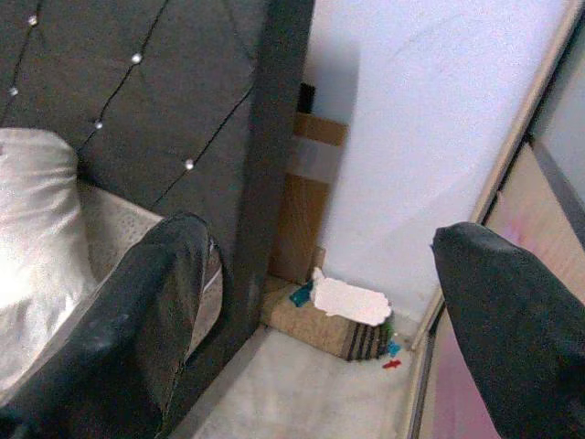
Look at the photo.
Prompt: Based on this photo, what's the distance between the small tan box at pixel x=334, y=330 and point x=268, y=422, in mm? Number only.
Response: 300

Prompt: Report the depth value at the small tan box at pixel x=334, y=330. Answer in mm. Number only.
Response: 1063

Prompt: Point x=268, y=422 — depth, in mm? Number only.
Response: 885

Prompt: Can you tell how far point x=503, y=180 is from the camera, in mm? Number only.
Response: 899

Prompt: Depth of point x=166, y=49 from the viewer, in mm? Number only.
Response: 683

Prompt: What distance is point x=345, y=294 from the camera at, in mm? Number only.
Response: 1151

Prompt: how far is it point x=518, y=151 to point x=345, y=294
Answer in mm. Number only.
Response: 609

